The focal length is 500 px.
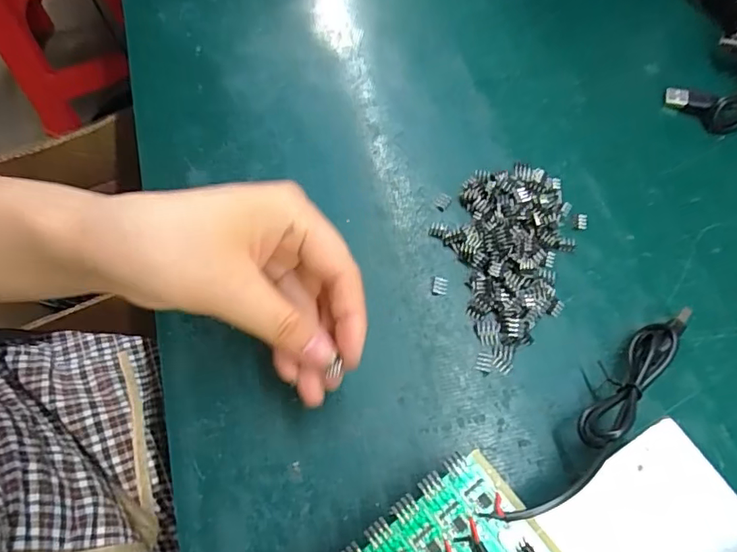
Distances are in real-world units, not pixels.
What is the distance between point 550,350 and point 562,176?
112 millimetres

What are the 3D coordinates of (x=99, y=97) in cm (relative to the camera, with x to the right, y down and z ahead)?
(-50.8, -33.7, 94.4)

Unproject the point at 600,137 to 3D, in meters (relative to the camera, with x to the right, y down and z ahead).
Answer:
(0.150, -0.089, 0.323)

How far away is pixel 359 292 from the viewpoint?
0.697 ft

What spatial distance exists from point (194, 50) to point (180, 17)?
0.03m

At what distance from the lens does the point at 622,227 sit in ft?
0.97

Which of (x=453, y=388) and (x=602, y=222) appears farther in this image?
(x=602, y=222)

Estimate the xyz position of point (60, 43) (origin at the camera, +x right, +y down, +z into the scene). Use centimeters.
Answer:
(-74.9, -56.6, 121.4)

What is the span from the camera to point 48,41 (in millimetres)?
1214

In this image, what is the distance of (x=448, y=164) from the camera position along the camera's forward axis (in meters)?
0.30

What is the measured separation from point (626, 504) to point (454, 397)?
0.277 ft

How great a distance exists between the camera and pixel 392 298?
270 millimetres

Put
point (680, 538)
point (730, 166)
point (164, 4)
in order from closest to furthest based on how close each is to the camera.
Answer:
point (680, 538), point (730, 166), point (164, 4)

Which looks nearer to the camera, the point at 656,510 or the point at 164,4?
the point at 656,510

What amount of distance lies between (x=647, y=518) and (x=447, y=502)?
8.2cm

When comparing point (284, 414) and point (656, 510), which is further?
point (284, 414)

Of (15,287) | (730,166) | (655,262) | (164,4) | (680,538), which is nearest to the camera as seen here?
(680,538)

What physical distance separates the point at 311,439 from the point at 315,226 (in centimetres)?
10.5

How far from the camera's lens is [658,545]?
197mm

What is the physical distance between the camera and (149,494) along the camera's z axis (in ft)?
1.06

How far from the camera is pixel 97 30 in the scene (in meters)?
1.17

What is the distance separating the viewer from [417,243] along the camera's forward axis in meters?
0.28

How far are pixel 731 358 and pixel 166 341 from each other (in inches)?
11.60
